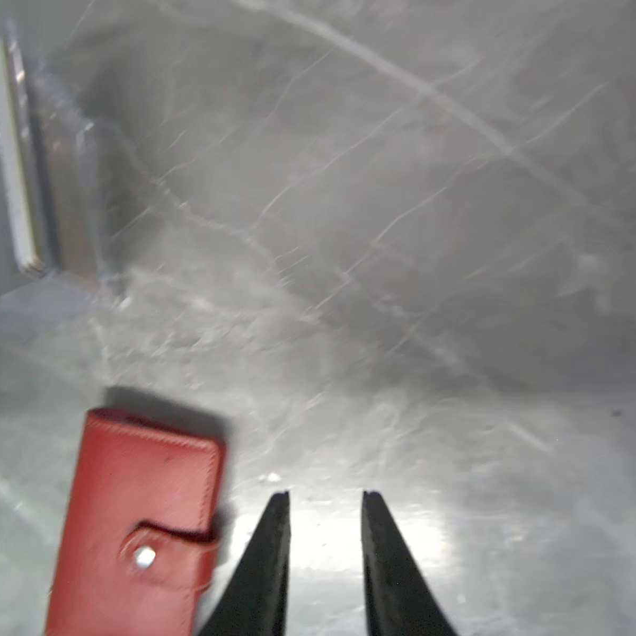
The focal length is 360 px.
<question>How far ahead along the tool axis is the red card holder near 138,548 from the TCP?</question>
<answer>roughly 4.4cm</answer>
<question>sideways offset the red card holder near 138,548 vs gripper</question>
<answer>left by 8.7cm</answer>
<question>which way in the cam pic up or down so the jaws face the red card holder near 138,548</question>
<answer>down</answer>
